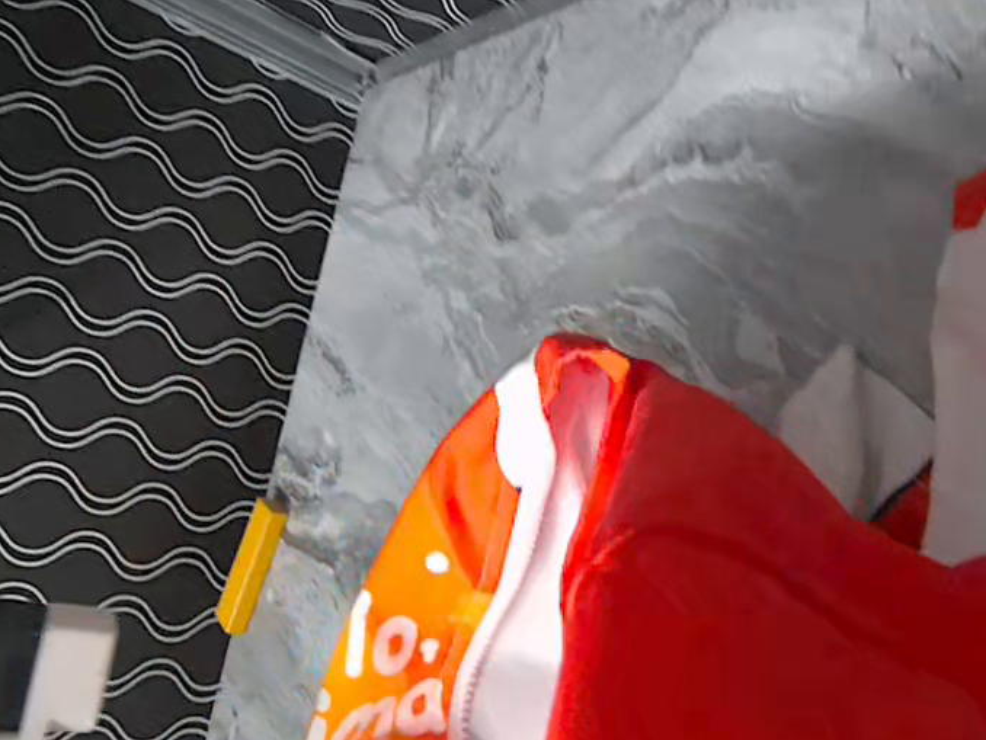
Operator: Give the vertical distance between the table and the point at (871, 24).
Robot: 0.000 m.
